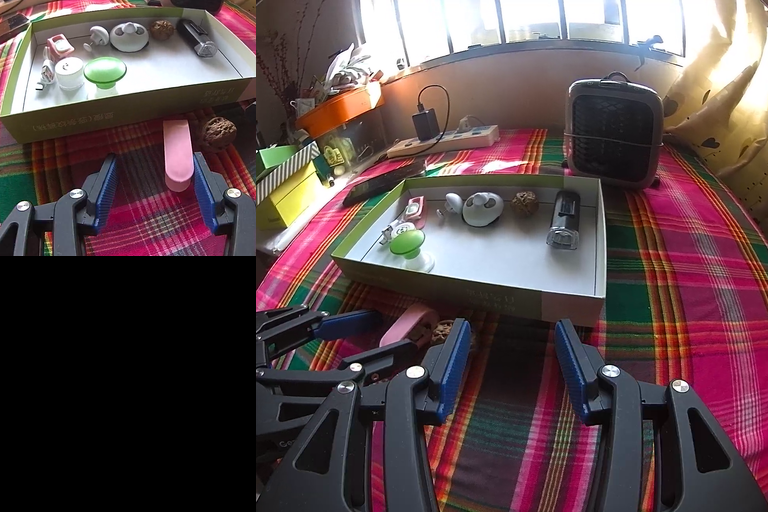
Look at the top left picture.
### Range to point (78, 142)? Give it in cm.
Roughly 14.0 centimeters.

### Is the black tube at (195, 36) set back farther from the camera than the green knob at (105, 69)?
Yes

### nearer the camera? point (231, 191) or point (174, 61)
The closer one is point (231, 191).

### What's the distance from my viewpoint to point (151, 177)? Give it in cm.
Its depth is about 12.7 centimeters.

